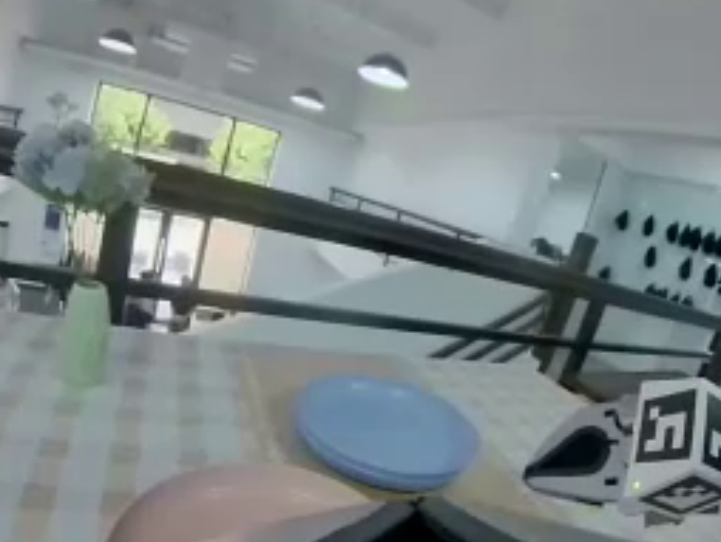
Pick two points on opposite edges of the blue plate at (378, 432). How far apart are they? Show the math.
Real size ≈ 24.1 cm
Opposite edges: (295, 403), (470, 461)
Size in pixels = √((470 - 295)² + (461 - 403)²) = 184 px
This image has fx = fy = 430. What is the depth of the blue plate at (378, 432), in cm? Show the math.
Depth = focal length × real size / size in pixels = 430 × 24.1 / 184 = 56.3 cm
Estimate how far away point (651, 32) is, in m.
3.091
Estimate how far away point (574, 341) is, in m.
1.472
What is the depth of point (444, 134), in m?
5.132
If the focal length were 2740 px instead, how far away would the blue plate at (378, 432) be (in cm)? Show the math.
Depth = focal length × real size / size in pixels = 2740 × 24.1 / 184 = 358.9 cm
